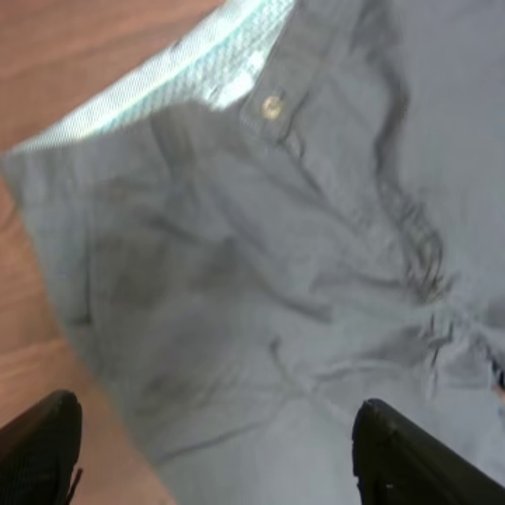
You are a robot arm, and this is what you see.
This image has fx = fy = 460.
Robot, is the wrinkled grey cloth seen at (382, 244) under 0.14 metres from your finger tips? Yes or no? no
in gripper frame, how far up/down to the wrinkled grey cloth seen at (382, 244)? 0.086 metres down
